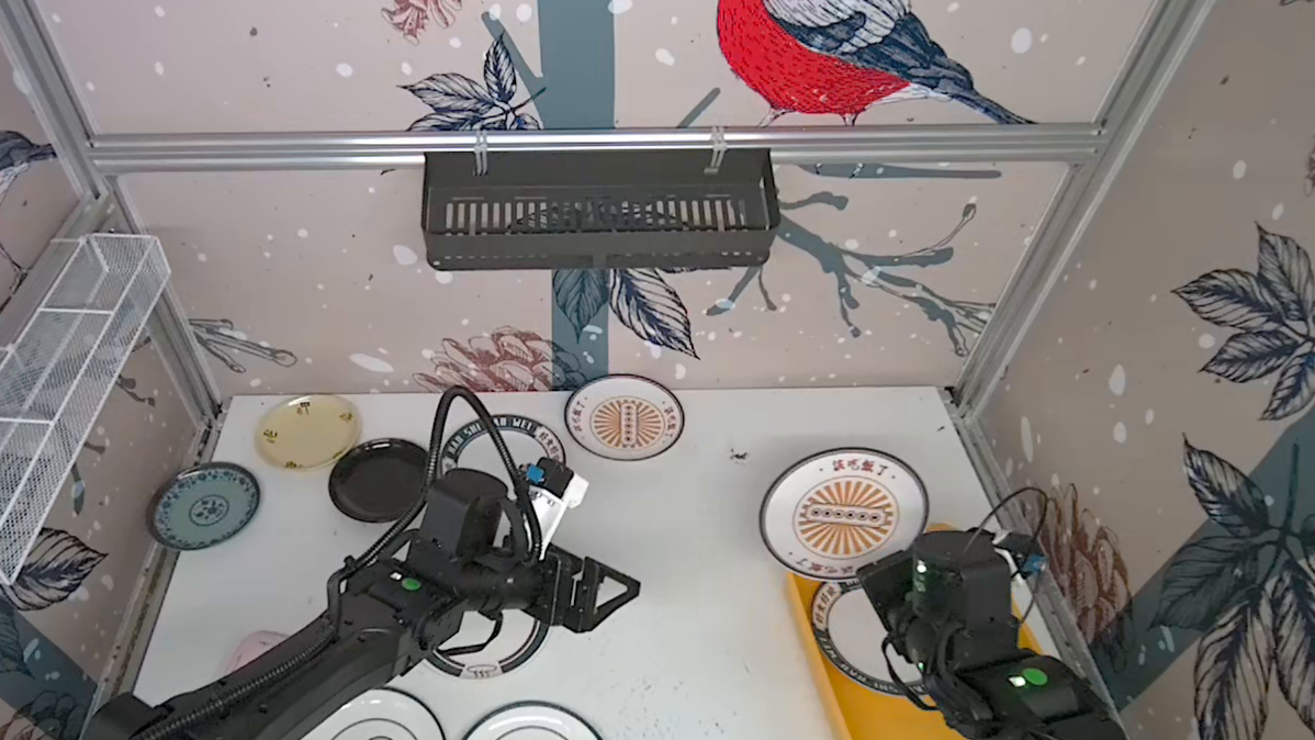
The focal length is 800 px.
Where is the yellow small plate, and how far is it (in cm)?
(296, 430), 118.6 cm
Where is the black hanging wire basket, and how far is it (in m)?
(479, 211), 0.955 m
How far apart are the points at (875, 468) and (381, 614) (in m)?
0.59
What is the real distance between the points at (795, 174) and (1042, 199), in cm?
32.1
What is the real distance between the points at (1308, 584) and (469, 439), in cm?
92.2
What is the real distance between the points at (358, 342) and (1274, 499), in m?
1.08
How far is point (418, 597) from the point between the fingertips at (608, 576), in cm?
24.5
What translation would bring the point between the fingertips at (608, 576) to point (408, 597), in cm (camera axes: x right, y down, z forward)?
-17.1, -0.8, -18.1
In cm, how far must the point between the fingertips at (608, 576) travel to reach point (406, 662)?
26.7
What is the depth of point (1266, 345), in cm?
72.9
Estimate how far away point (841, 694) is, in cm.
84.9
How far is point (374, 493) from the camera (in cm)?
110.0
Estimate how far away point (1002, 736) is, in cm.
55.3
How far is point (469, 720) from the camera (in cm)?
90.0
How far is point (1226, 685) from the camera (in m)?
0.79
